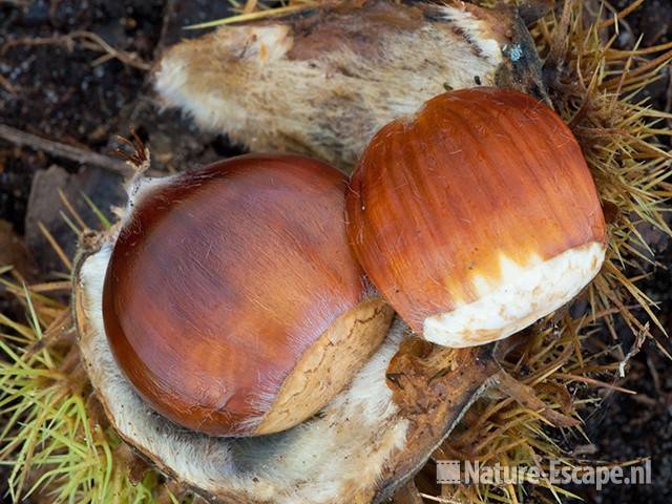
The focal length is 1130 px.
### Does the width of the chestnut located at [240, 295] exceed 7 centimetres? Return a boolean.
false

